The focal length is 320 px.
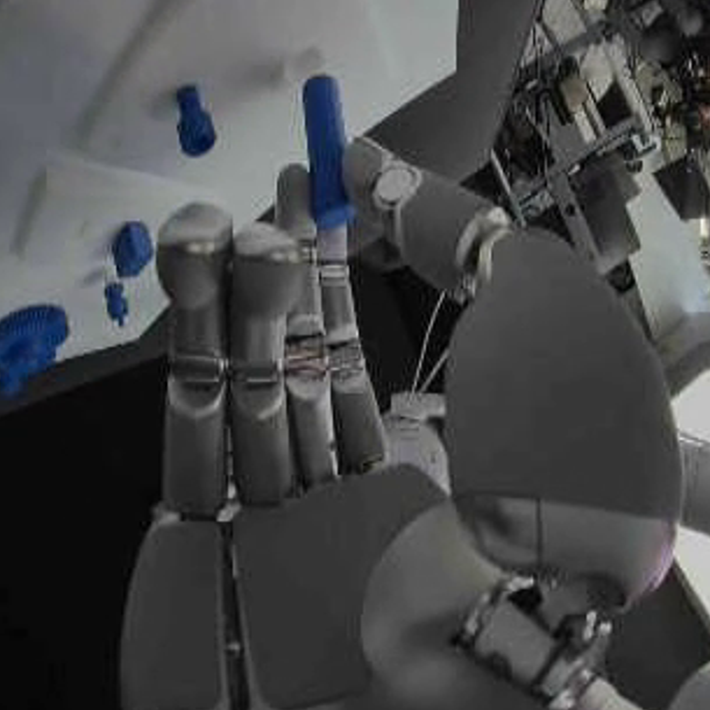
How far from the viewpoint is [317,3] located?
0.085 m

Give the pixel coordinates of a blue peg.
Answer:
[327, 150]

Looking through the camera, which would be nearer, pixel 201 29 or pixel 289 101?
pixel 201 29

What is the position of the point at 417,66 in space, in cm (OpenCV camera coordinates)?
(3.6, -14.1, 15.4)

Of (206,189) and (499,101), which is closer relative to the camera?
(206,189)

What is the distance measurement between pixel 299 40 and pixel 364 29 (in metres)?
0.033

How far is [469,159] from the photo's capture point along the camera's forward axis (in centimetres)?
42.1

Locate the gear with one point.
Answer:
[26, 348]

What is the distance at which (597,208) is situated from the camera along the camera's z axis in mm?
935

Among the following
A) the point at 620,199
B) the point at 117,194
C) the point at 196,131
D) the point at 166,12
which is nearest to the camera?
the point at 166,12

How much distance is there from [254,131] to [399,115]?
0.123 meters

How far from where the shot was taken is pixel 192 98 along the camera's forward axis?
8.8cm

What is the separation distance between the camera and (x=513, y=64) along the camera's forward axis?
0.642 feet

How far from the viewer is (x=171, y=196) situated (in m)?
0.147

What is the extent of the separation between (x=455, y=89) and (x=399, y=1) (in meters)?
0.130

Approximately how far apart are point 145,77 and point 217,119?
0.135 ft

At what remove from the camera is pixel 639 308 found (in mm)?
2614

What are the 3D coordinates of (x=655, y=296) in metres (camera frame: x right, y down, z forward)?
(3.336, -0.371, 2.445)

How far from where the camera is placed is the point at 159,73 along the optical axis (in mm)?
77
